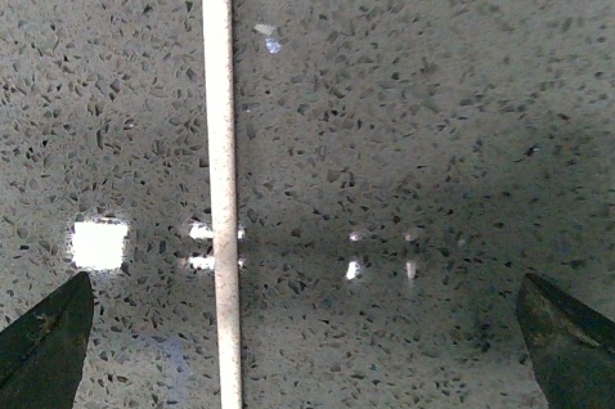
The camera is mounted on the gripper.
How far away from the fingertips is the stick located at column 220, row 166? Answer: The stick located at column 220, row 166 is 0.035 metres away.
